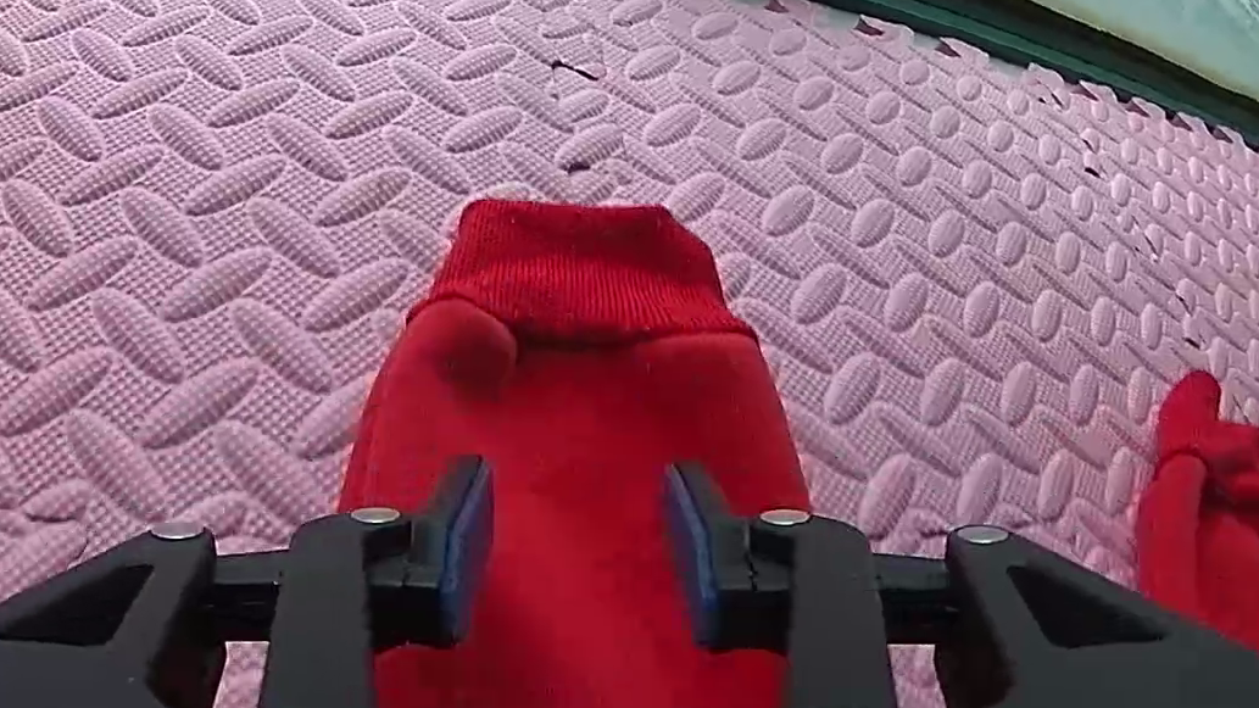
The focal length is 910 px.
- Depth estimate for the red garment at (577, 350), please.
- 22.3 centimeters
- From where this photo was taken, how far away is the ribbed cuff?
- 23.3 centimeters
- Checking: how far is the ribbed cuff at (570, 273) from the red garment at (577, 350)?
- 2.1 centimeters
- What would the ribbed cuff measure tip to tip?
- 7.4 centimeters
